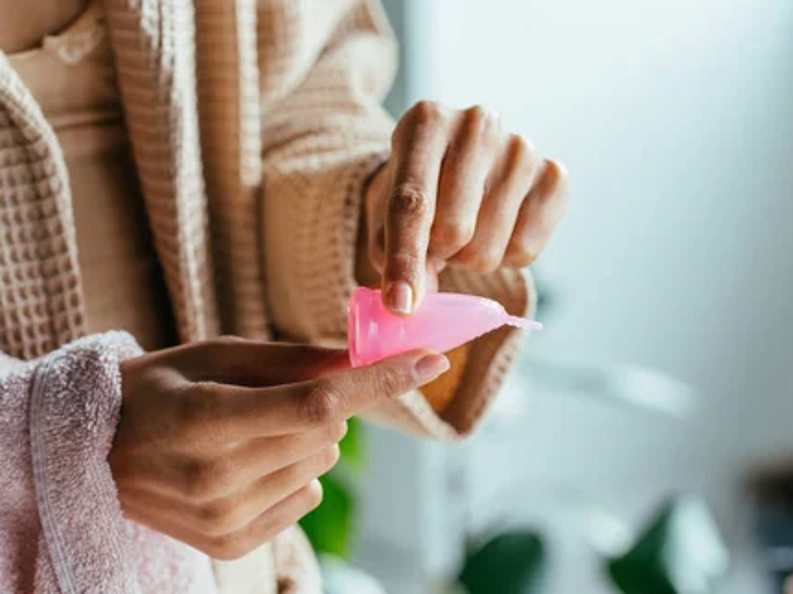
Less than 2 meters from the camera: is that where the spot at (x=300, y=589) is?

yep

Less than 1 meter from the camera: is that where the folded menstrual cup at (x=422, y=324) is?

yep

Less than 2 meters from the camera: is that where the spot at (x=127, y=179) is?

yep

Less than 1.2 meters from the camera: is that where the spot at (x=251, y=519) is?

yep

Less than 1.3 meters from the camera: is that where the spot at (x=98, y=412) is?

yep

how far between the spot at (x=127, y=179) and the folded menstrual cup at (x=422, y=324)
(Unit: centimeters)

about 20.4 centimeters

